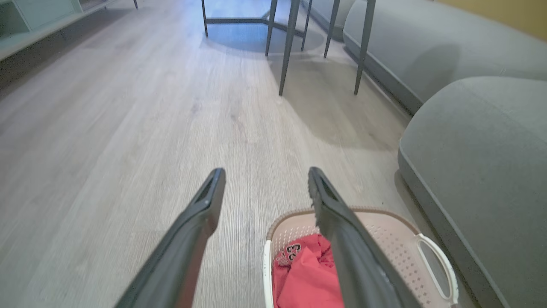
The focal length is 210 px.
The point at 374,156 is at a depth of 29 inches.
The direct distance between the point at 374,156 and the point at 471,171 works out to 13 inches.
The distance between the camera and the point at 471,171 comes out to 16 inches.
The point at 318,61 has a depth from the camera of 52 inches.
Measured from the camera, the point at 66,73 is 42 inches away.
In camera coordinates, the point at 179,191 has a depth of 24 inches.
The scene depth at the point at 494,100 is 15 inches.
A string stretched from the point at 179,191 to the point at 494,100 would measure 30 inches.
